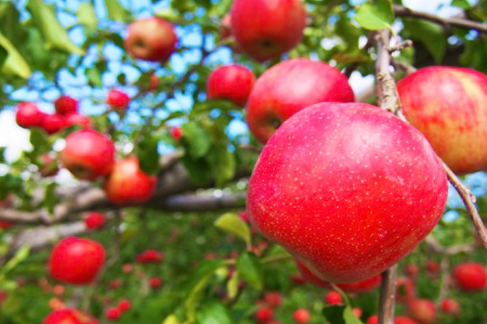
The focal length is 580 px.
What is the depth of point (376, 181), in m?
0.248
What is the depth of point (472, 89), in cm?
31.3
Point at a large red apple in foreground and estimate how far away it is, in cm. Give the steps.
Pixel: (346, 190)
Opposite edges: (248, 188), (447, 191)
Size in pixels = sqrt((447 - 248)^2 + (191 - 188)^2) = 199 px
Real size: about 8.7 cm
Depth = focal length * real size / size in pixels = 580 * 8.7 / 199 = 25.4 cm
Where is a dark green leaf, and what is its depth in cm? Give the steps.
Pixel: (251, 270)
Opposite edges: (242, 253), (260, 290)
Size in pixels = sqrt((260 - 242)^2 + (290 - 253)^2) = 41 px
Real size: about 2.6 cm
Depth = focal length * real size / size in pixels = 580 * 2.6 / 41 = 36.8 cm
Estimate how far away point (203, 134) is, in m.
0.506
